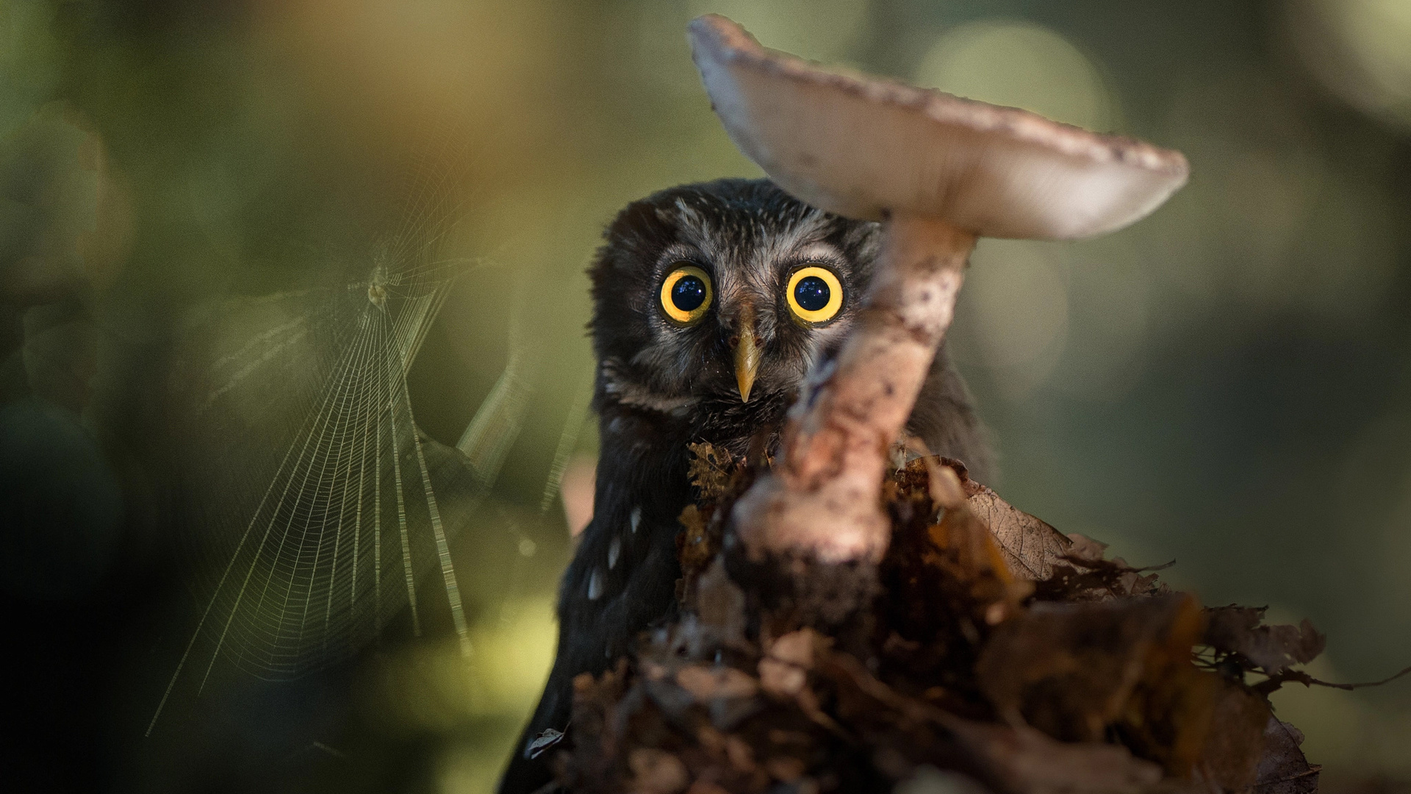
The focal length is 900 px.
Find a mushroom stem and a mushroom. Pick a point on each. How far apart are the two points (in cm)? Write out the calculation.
Mushroom stem: pixel (861, 407), depth ≈ 27.1 cm
Mushroom: pixel (921, 252), depth ≈ 27.2 cm
Gap in the image plane ≈ 5.0 cm
Depth gap = 27.2 - 27.1 = 0.1 cm
Total distance = √(gap in the image plane² + depth gap²) = √(5.0² + 0.1²) = 5.0 cm
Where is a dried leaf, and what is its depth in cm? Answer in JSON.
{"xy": [1082, 660], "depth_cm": 23.8}
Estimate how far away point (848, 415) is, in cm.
27.1
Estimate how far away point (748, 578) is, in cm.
27.2
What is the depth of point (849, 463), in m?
0.269
